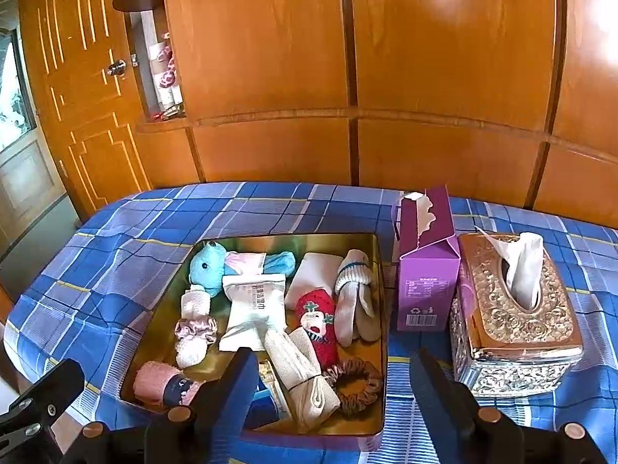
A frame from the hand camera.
To get to the turquoise plush toy, must the brown scrunchie move right or left in the picture? Answer: left
Should the pink rolled towel at (x=158, y=384) go down or up in the frame in order to reach the gold metal tray at (x=381, y=299)? Answer: up
Relative to the pink rolled towel at (x=158, y=384), which way is the ornate gold tissue box at (x=517, y=316) in the photo: right or left? Answer: right
If we moved the purple carton at (x=426, y=259) instead of the camera, which way sideways would it need to go to be horizontally centred in the photo? Answer: left
Which direction, right or left, gets the ornate gold tissue box at (x=517, y=316) over to the cream rolled cloth at (x=307, y=382)? Answer: left
